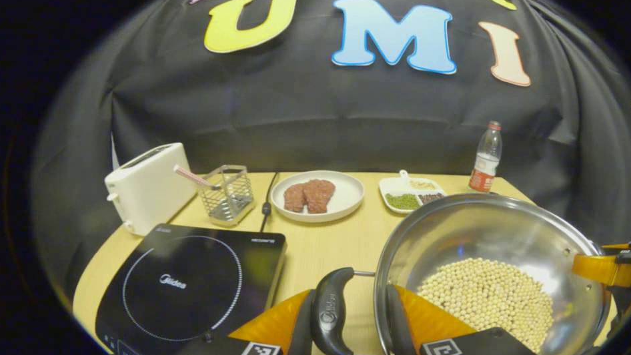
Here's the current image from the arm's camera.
Operator: Locate the steel pot and estimate the distance from the camera (inches). It may not be in the frame, in which case answer 'missing'.
Robot: (487,234), 8 inches
Operator: From this vantage point, how far off is the wooden table at (334,234)? It may not be in the frame, in which case answer 'missing'.
Robot: 15 inches
Operator: Camera-wise, point (205,196) or point (527,161), which is closer?
Robot: Point (205,196)
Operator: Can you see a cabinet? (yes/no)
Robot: No
Operator: I want to know how far point (223,215) is from the camera.
Robot: 17 inches
Operator: Tell me the distance from the viewpoint to the induction cooktop at (187,287). It may not be in the frame, in which case answer 'missing'.
Robot: 8 inches
